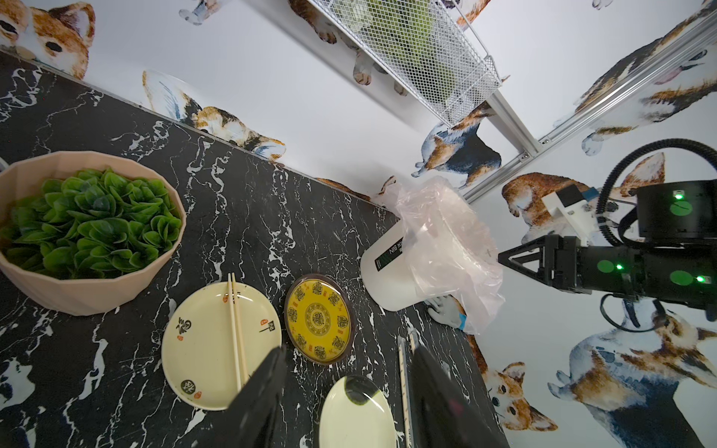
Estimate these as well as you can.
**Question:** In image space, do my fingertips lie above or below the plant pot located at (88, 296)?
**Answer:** below

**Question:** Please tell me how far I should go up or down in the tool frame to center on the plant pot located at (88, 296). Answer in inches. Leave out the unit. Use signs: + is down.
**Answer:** +2.8

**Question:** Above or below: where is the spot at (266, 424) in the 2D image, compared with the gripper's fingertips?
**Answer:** below

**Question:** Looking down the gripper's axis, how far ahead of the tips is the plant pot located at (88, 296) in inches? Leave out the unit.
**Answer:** 4.3

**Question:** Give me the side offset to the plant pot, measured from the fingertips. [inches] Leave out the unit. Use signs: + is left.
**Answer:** +9.3

